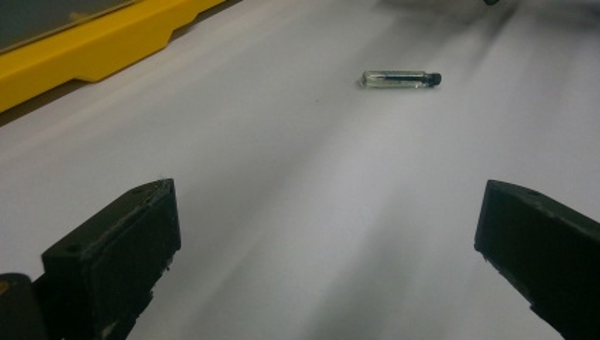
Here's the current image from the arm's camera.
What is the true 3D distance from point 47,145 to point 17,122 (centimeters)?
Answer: They're about 2.3 cm apart.
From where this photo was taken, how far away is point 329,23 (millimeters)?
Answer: 237 mm from the camera.
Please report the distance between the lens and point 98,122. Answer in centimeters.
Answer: It's roughly 16.0 cm from the lens.
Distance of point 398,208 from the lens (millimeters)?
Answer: Around 151 mm.
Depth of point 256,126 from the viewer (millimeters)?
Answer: It's about 171 mm away.
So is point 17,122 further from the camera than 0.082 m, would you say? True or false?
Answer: True.
